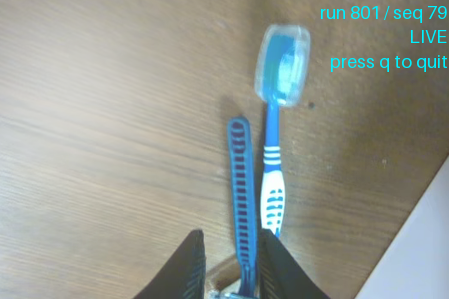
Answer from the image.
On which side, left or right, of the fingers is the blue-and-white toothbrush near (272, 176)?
Right

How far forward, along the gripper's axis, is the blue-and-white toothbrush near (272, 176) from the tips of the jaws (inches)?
About 2 inches

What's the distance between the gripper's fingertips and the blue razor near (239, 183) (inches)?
About 2 inches

